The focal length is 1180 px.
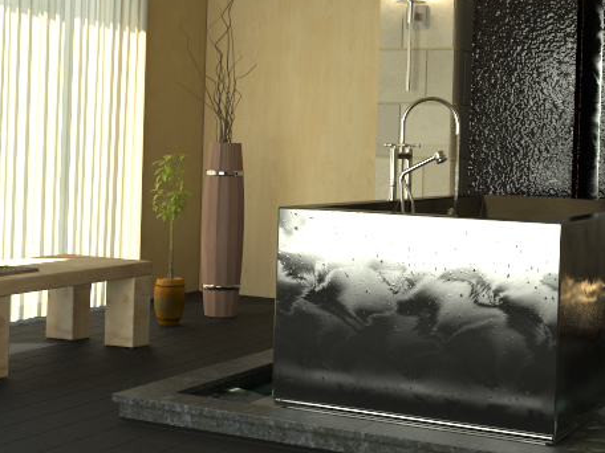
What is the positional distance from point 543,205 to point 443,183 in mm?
850

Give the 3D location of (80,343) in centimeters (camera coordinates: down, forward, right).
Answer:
(55, 567, -105)

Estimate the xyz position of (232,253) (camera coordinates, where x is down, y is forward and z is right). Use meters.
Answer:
(0.15, 6.60, -0.39)

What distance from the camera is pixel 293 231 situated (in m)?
4.28

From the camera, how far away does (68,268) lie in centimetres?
526

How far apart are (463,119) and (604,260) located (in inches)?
97.5

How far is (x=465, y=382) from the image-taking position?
13.1 ft

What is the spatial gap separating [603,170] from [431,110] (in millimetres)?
1022

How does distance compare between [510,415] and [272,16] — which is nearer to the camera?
[510,415]

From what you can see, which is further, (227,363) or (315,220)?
(227,363)

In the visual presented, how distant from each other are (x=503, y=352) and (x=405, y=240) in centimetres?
51

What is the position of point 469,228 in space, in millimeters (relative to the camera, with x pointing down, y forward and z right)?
(7, 3960, 563)

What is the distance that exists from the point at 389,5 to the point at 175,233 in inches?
79.5

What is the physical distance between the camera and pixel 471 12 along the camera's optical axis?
22.0 ft

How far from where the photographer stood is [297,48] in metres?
7.32

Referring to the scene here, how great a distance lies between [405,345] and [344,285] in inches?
12.1

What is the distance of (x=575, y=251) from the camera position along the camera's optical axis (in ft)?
13.0

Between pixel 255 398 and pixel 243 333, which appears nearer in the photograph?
pixel 255 398

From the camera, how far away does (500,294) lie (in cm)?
392

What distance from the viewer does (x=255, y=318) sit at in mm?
6600

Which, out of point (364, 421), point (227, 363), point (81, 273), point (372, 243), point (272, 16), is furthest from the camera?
point (272, 16)

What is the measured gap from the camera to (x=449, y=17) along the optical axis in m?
6.48

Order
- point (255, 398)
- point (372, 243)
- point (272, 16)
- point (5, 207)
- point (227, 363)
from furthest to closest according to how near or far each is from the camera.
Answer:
point (272, 16) → point (5, 207) → point (227, 363) → point (255, 398) → point (372, 243)
